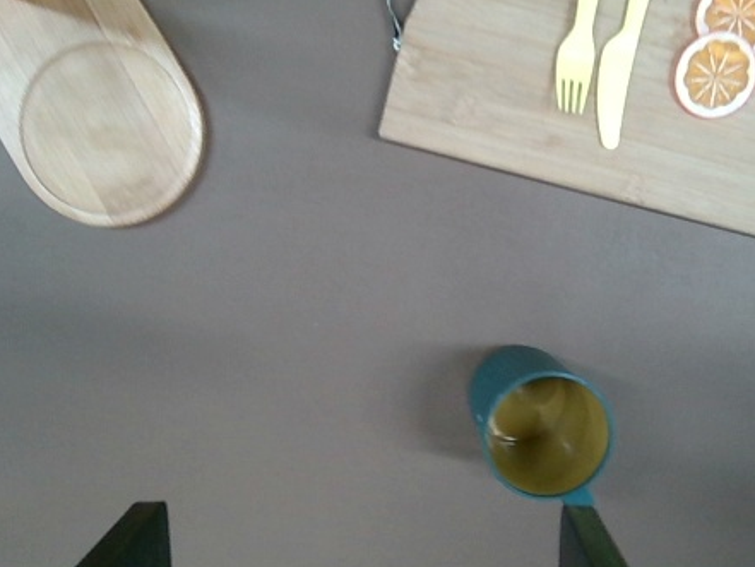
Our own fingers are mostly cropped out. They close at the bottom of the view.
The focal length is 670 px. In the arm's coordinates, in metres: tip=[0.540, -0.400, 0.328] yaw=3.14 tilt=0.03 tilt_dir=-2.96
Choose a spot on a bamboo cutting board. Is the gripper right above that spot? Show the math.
Bamboo cutting board: pixel (658, 43)
Where the gripper would land: (377, 339)
Offset right in the picture ≈ 0.202 m
Offset up in the picture ≈ 0.207 m
Picture right, in the arm's axes = (cos(yaw), sin(yaw)) = (cos(3.14), sin(3.14)) = (-1.000, 0.002)
Picture up, in the arm's axes = (-sin(yaw), cos(yaw)) = (-0.002, -1.000)
Move = offset right * picture right + offset up * picture up = 0.202 * (-1.000, 0.002) + 0.207 * (-0.002, -1.000) = (-0.202, -0.207) m
Target = tip + move = (0.540, -0.400) + (-0.202, -0.207) = (0.338, -0.607) m
Distance to move = sqrt((-0.202)^2 + (-0.207)^2) = 0.289 m
Lined up (within 0.02 m)? 0.289 >= 0.02, so no
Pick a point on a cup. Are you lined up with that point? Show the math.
Cup: pixel (545, 425)
Where the gripper would land: (377, 339)
Offset right in the picture ≈ 0.126 m
Offset up in the picture ≈ -0.069 m
Picture right, in the arm's axes = (cos(yaw), sin(yaw)) = (cos(3.14), sin(3.14)) = (-1.000, 0.002)
Picture up, in the arm's axes = (-sin(yaw), cos(yaw)) = (-0.002, -1.000)
Move = offset right * picture right + offset up * picture up = 0.126 * (-1.000, 0.002) + (-0.069) * (-0.002, -1.000) = (-0.126, 0.069) m
Target = tip + move = (0.540, -0.400) + (-0.126, 0.069) = (0.414, -0.331) m
Distance to move = sqrt((-0.126)^2 + 0.069^2) = 0.144 m
Lined up (within 0.02 m)? 0.144 >= 0.02, so no
